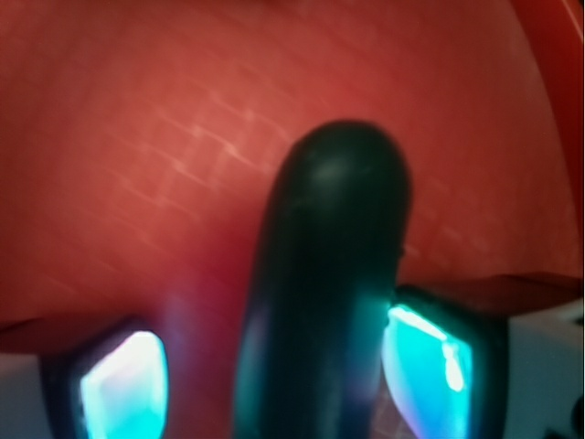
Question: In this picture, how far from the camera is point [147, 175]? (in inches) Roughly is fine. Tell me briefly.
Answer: 3 inches from the camera.

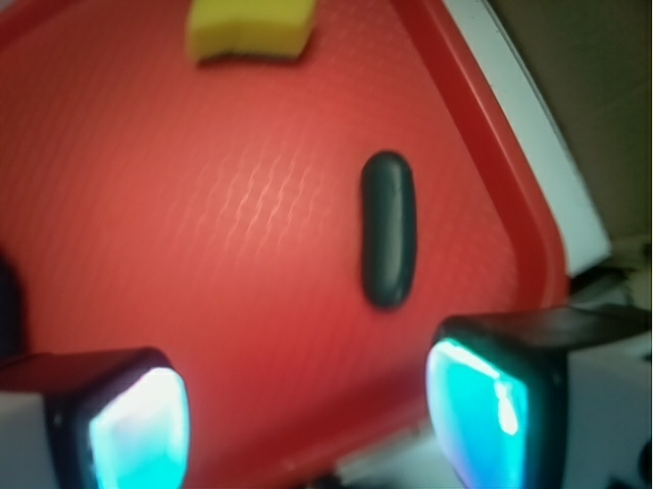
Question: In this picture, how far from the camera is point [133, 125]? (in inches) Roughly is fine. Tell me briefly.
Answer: 7 inches from the camera.

